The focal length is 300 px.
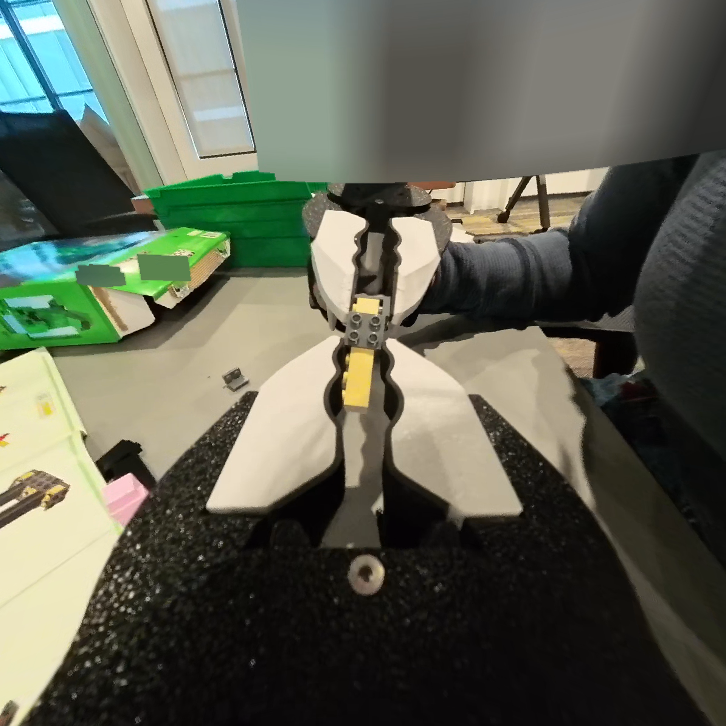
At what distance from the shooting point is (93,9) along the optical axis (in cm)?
260.5

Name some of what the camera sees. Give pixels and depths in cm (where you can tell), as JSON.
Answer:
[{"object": "green box", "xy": [78, 290]}, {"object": "grey plate", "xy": [367, 330], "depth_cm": 12.8}, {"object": "long yellow brick", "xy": [357, 383], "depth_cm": 12.2}, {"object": "grey table", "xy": [196, 353], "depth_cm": 32.5}, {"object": "green bin", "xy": [235, 220], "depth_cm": 47.7}]

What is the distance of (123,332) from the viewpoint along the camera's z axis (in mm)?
350

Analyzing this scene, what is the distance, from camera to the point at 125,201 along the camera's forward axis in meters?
1.22

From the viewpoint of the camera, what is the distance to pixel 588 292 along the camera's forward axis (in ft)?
1.00

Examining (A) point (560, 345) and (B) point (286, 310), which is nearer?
(B) point (286, 310)

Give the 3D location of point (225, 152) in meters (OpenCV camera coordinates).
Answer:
(-1.607, -2.450, 3.552)

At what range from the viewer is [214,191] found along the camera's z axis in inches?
17.85

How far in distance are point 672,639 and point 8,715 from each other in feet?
0.87

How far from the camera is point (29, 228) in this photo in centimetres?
269.7

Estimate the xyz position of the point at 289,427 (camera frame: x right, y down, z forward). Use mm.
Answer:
(-20, 17, 83)

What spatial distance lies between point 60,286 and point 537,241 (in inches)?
19.18

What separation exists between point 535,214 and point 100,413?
3683 millimetres

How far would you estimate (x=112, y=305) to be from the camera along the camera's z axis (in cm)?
33.6

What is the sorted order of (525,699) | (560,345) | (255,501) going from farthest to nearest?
(560,345), (255,501), (525,699)

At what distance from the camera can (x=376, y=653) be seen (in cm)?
4.2

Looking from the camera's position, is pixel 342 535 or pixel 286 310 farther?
pixel 286 310

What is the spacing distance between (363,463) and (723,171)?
0.771 ft
